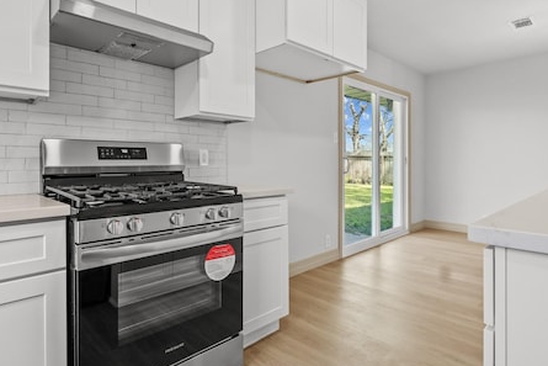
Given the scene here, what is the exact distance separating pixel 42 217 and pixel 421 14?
3.59 meters

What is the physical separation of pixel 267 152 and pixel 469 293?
2052mm

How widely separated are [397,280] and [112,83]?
2.89 m

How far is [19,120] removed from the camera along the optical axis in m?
1.68

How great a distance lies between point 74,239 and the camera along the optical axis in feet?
4.23

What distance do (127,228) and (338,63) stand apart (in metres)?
2.04

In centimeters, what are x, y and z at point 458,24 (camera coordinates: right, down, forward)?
(191, -166, 367)

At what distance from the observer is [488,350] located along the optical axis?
0.87 metres

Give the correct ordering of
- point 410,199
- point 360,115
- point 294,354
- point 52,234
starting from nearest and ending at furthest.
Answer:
point 52,234 → point 294,354 → point 360,115 → point 410,199

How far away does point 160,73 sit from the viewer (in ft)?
7.33

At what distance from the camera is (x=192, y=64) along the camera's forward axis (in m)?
2.14

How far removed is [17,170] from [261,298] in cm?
150

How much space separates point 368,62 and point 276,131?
6.71 feet

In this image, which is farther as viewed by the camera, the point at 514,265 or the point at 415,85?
the point at 415,85

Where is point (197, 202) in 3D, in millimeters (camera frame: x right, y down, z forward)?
(-363, 90, 1630)

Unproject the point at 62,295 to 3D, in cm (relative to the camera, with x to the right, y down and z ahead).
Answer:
(-81, 43, 131)

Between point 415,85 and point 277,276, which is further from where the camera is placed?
point 415,85

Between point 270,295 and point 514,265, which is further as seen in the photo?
point 270,295

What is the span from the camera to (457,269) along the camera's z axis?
3.67m

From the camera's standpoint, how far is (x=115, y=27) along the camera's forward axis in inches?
61.7

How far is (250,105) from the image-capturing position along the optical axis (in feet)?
7.80

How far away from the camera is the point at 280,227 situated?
228 cm

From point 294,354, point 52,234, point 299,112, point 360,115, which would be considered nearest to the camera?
point 52,234
